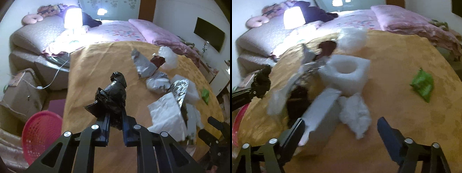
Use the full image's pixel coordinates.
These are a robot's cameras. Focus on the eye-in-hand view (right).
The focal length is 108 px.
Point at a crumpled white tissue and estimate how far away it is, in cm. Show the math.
Location: (356, 116)
Edge pixels: (342, 122), (368, 109)
Size in the image = sqrt((368 - 342)^2 + (122 - 109)^2) = 29 px
Actual size: about 4.2 cm
Depth = focal length * actual size / size in the image = 108 * 4.2 / 29 = 15.6 cm
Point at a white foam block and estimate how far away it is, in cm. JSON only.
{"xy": [347, 74], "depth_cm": 16.6}
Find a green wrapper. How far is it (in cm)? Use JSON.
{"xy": [422, 83], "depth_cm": 15.5}
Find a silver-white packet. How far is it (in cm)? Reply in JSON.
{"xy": [321, 114], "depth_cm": 13.8}
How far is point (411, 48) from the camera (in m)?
0.261
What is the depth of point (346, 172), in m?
0.109
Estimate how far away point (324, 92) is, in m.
0.164
